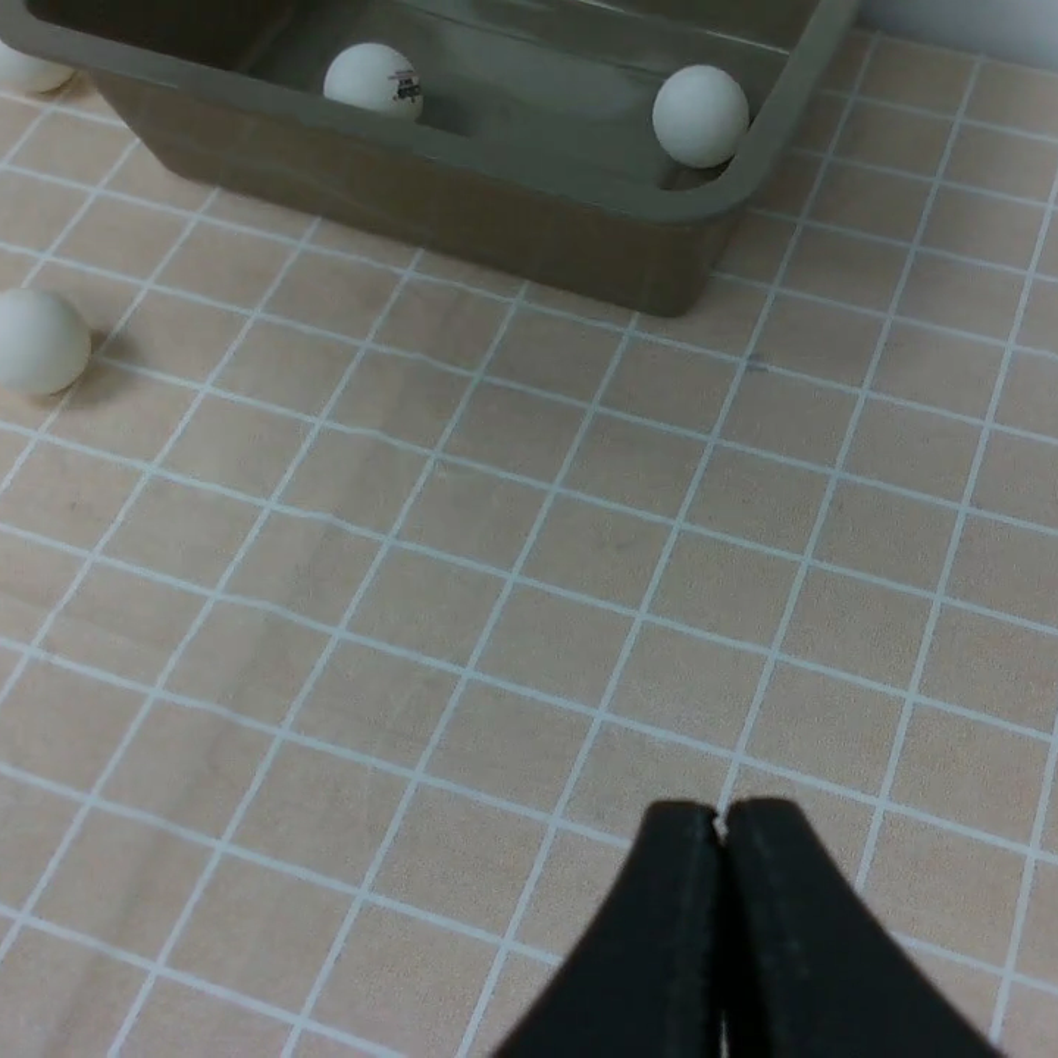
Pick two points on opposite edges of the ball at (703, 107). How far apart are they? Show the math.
Physical size ~ 3.9 cm
Edge pixels: (677, 160), (722, 71)
Size in the image = sqrt((722 - 677)**2 + (160 - 71)**2) = 100 px
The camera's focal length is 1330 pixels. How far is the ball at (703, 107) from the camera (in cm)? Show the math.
Depth = focal length * physical size / size in the image = 1330 * 3.9 / 100 = 51.9 cm
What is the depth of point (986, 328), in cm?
52.0
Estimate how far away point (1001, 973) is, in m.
0.394
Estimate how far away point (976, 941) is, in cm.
39.9
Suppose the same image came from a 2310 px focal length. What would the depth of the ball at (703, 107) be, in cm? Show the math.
Depth = focal length * physical size / size in the image = 2310 * 3.9 / 100 = 90.1 cm
